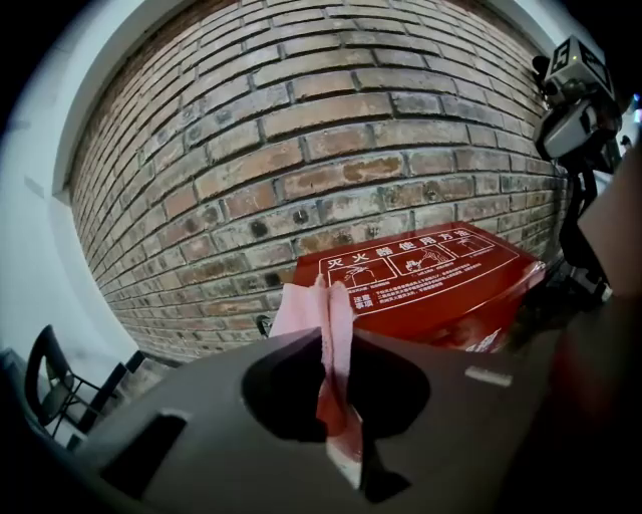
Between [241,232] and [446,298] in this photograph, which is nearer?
[446,298]

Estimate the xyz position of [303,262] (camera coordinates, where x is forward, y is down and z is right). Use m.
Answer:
(0.260, 0.012, -0.036)

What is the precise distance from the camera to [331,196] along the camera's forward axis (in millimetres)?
268

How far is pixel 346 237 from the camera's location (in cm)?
29.9

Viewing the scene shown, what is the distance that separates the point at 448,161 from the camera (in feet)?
0.767

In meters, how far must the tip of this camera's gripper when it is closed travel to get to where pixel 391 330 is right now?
0.053

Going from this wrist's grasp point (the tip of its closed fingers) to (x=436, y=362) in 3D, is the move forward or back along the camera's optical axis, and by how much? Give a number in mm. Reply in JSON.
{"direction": "back", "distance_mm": 61}

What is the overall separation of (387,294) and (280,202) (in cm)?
23.9

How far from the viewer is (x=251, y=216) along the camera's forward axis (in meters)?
0.280

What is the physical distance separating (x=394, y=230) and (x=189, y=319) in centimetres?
68.8

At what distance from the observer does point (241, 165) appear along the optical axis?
0.242 meters

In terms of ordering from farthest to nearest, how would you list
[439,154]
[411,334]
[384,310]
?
[439,154], [384,310], [411,334]

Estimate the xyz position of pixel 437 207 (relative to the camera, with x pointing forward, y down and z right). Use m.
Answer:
(0.273, -0.103, 0.244)

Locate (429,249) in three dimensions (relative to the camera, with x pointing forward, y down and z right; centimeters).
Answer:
(20.0, -0.9, 15.8)

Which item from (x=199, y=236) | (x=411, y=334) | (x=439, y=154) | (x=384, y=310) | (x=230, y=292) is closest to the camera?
(x=411, y=334)

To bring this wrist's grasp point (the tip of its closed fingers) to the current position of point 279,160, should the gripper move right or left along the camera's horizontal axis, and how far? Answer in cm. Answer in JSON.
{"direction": "left", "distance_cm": 8.9}

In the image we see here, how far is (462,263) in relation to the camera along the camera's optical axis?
154 mm

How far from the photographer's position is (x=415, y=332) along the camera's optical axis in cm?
11.0

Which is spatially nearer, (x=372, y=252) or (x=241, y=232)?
(x=372, y=252)

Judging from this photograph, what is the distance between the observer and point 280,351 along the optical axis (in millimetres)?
68

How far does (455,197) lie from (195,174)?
1.866ft

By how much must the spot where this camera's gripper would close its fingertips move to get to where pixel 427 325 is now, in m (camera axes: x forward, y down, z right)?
(0.001, 0.009, 0.083)

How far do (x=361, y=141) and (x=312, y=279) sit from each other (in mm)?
253

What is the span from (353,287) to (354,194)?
178 mm

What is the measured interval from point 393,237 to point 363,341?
22.5cm

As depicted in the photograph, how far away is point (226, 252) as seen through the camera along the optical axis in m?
0.309

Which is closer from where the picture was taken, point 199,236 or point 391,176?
point 391,176
